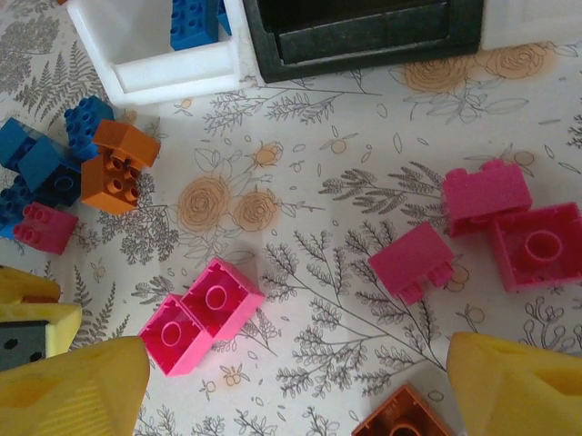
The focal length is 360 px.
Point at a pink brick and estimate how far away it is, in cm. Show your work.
Location: (419, 258)
Endpoints: (385, 286), (446, 244)
Span in the image = √((446 − 385)² + (286 − 244)²) = 74 px
True span ≈ 3.1 cm
Depth = focal length × true span ÷ span in the image = 360 × 3.1 ÷ 74 = 15.1 cm
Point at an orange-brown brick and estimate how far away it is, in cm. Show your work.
Location: (107, 182)
Endpoints: (109, 212), (111, 152)
Span in the image = √((111 − 109)² + (212 − 152)²) = 60 px
True span ≈ 4.2 cm
Depth = focal length × true span ÷ span in the image = 360 × 4.2 ÷ 60 = 25.2 cm
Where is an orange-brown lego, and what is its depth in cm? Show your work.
Location: (130, 144)
Endpoints: (118, 159), (134, 127)
Span in the image = √((134 − 118)² + (159 − 127)²) = 36 px
True span ≈ 2.5 cm
Depth = focal length × true span ÷ span in the image = 360 × 2.5 ÷ 36 = 25.0 cm
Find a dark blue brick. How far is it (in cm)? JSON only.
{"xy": [195, 22], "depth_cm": 26.4}
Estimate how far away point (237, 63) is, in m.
0.214
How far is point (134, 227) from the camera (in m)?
0.255
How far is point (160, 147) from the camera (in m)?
0.270
